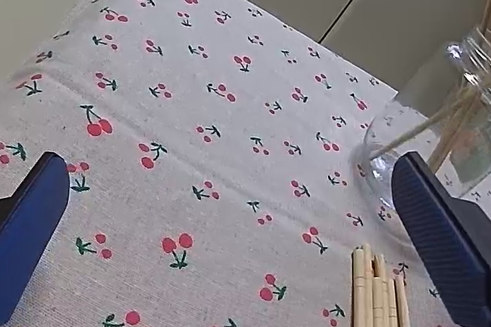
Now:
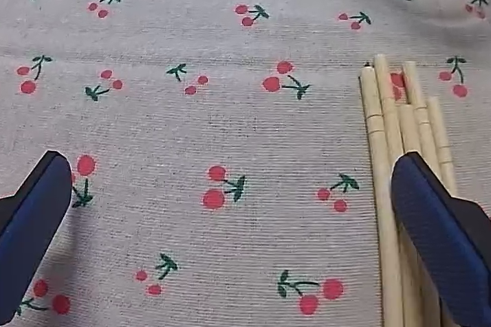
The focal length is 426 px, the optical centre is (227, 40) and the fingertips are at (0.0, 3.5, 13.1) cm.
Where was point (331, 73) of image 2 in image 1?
[338, 245]
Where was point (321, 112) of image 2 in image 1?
[330, 265]
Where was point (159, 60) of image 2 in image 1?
[243, 192]
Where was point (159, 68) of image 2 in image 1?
[243, 197]
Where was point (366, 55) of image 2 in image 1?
[357, 242]
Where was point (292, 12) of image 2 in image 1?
[322, 199]
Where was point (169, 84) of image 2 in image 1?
[248, 211]
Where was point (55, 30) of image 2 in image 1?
[170, 130]
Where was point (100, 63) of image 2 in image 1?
[203, 174]
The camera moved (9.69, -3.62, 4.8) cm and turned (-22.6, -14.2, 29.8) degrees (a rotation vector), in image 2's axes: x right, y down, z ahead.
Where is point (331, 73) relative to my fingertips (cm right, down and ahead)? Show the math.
In image 1: (338, 245)
Lens distortion: too large to triangulate
Estimated depth: about 14.8 cm
Right of the camera = (x - centre x) * depth / focal length = (331 - 227) * 14.8 / 426 = 3.6 cm
Down from the camera = (y - centre y) * depth / focal length = (73 - 40) * 14.8 / 426 = 1.1 cm
From the fingertips = (right, down, depth) - fingertips = (3.6, 1.1, 14.8) - (0.0, 3.5, 13.1) = (3.6, -2.4, 1.7) cm
Between the fingers? no
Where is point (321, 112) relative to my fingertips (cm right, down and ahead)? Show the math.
In image 1: (330, 265)
Lens distortion: too large to triangulate
Estimated depth: about 13.9 cm
Right of the camera = (x - centre x) * depth / focal length = (321 - 227) * 13.9 / 426 = 3.1 cm
Down from the camera = (y - centre y) * depth / focal length = (112 - 40) * 13.9 / 426 = 2.3 cm
From the fingertips = (right, down, depth) - fingertips = (3.1, 2.3, 13.9) - (0.0, 3.5, 13.1) = (3.1, -1.2, 0.8) cm
Between the fingers? maybe
